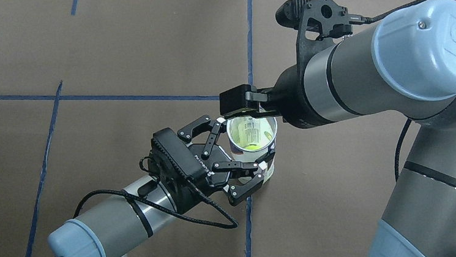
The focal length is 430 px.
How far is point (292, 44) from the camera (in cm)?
94.4
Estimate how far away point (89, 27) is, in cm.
94.9
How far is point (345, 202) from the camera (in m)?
0.820
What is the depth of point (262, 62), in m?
0.930
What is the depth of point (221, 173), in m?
0.623
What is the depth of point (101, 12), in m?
0.969
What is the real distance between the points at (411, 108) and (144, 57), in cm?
70.2
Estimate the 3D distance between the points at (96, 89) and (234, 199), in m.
0.462
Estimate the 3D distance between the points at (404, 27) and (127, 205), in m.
0.396
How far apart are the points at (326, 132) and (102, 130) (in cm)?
45.4
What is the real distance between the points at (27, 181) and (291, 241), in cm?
52.2
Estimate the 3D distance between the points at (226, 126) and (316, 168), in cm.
26.2
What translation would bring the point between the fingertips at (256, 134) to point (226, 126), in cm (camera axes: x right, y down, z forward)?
-4.4, -1.1, -3.0
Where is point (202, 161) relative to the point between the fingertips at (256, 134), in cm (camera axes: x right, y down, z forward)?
-7.8, 4.1, -5.3
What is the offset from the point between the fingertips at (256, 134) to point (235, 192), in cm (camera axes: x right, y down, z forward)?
-2.8, 8.5, -7.2
